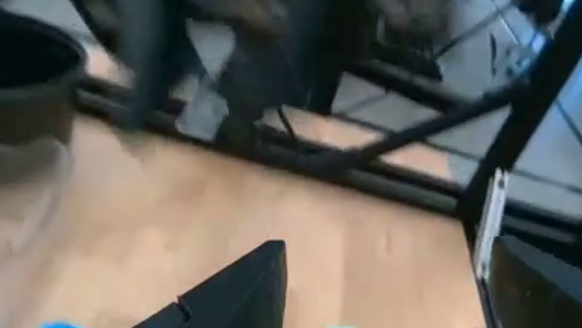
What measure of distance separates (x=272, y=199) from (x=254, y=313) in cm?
57.0

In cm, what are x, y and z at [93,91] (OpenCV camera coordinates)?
(-27.7, -10.3, 72.2)

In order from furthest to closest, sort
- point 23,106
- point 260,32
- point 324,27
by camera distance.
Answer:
point 23,106
point 260,32
point 324,27

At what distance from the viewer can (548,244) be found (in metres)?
0.72

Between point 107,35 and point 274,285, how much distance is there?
0.635 feet

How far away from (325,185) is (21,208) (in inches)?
14.61

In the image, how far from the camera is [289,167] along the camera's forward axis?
0.70 meters

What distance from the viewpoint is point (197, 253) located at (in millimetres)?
549

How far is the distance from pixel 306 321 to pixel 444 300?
186 millimetres

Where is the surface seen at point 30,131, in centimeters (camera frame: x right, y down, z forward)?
(-24.9, -3.1, 49.5)

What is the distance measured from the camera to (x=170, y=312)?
0.07 meters

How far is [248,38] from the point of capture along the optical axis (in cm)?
23.4

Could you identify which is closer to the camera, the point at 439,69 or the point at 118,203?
the point at 118,203

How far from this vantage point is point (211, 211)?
23.85 inches

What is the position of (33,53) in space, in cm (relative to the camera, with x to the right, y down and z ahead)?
(-29.8, -12.9, 60.0)

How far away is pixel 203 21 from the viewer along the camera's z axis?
0.23 meters

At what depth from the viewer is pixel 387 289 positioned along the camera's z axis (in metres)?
0.57

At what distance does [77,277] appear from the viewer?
0.49 meters

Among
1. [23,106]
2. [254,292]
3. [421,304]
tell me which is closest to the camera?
[254,292]

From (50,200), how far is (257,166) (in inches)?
10.27

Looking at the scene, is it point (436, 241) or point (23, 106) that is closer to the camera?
point (23, 106)

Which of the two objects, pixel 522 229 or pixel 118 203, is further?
pixel 522 229
